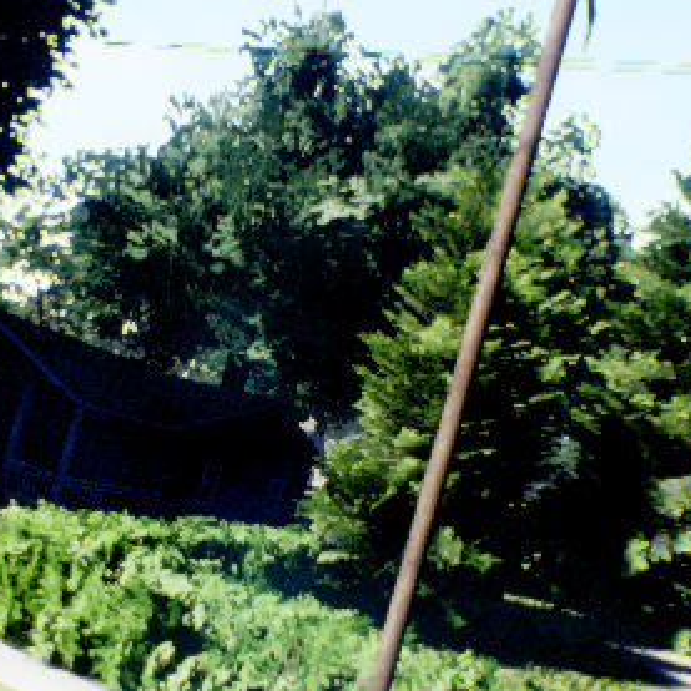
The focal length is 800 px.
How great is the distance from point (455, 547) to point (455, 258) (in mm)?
7139

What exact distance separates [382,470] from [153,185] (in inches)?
1039

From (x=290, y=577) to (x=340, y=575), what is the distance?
1661 mm

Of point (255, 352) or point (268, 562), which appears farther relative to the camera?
point (255, 352)

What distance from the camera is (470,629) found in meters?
24.4

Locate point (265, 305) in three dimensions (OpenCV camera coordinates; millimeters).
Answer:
(-4529, -1907, 43306)

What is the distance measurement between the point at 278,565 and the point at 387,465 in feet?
13.1

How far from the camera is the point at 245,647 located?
28.8 ft

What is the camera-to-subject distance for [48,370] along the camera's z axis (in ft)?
77.6

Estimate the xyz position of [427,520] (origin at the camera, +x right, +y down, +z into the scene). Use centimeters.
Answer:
(76, 174, 777)

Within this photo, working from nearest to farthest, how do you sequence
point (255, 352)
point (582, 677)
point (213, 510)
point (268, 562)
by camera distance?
point (268, 562) → point (582, 677) → point (213, 510) → point (255, 352)

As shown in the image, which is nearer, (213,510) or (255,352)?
(213,510)

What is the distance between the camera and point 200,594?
922cm

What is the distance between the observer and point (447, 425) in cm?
794

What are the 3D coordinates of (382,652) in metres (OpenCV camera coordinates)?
(0.34, 3.01, 7.57)

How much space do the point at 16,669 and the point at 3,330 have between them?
1841 cm

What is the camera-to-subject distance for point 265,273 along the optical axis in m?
41.4

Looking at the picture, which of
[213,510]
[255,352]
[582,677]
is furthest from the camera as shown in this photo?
[255,352]

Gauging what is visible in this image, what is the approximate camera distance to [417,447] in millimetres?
20376

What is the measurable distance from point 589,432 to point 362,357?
11459 millimetres

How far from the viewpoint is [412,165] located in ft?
134

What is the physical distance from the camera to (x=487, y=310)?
8137mm
